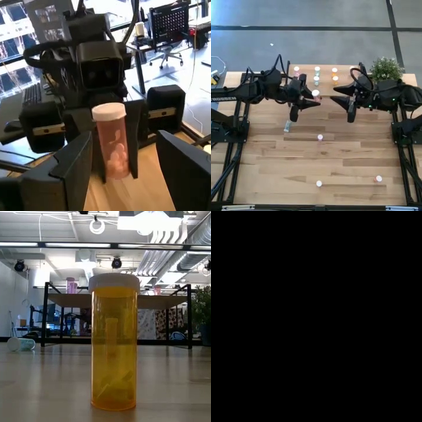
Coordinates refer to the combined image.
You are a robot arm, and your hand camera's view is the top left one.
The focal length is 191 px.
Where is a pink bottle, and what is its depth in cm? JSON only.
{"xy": [111, 140], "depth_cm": 15.4}
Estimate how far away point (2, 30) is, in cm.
294.2
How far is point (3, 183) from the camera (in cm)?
3.5
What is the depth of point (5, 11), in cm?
286.3
